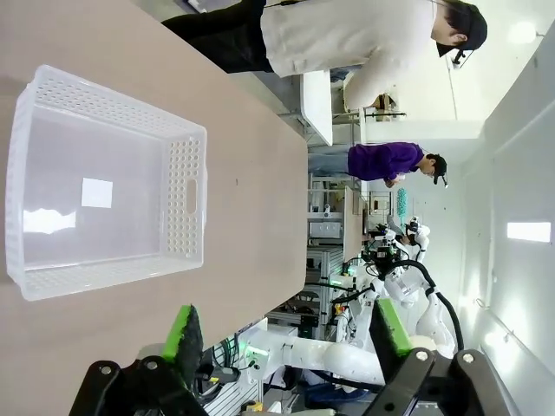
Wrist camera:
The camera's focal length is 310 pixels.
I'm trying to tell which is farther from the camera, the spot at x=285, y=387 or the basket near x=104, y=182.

The spot at x=285, y=387.

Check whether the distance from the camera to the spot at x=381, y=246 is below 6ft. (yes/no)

Yes.

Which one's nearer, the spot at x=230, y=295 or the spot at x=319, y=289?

The spot at x=230, y=295.

